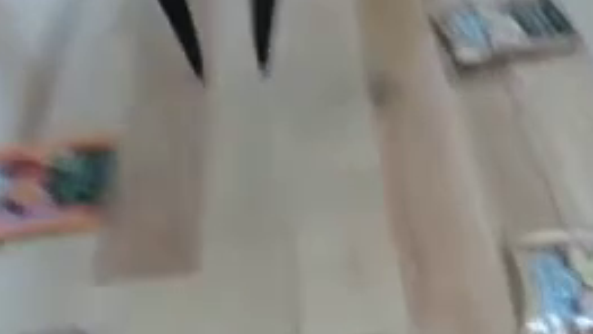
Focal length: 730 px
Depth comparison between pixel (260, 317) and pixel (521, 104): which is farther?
pixel (521, 104)

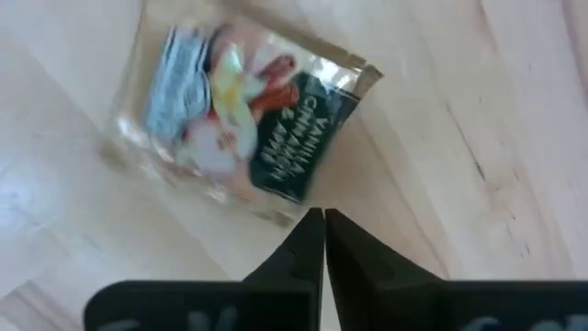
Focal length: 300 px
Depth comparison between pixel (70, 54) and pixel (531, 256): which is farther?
pixel (531, 256)

